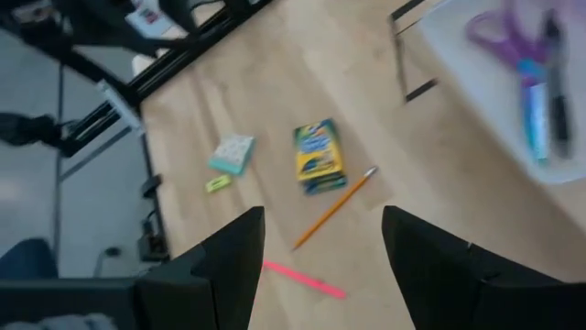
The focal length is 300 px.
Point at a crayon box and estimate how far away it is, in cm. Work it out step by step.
Location: (320, 170)
Edge pixels: (312, 124), (324, 190)
Apparent span = sqrt((324 - 312)^2 + (190 - 124)^2) = 67 px
Physical span ≈ 11.3 cm
Distance from the camera = focal length * physical span / apparent span = 300 * 11.3 / 67 = 50.6 cm
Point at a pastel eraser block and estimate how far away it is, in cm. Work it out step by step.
Location: (231, 156)
Edge pixels: (225, 171), (236, 135)
Apparent span = sqrt((236 - 225)^2 + (171 - 135)^2) = 38 px
Physical span ≈ 7.6 cm
Distance from the camera = focal length * physical span / apparent span = 300 * 7.6 / 38 = 60.0 cm
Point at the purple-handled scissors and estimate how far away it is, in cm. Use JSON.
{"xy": [514, 49], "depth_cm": 28.4}
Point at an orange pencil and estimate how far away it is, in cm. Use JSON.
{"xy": [373, 169], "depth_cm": 46.7}
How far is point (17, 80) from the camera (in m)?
3.19
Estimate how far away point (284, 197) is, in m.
0.52
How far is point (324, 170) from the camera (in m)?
0.47
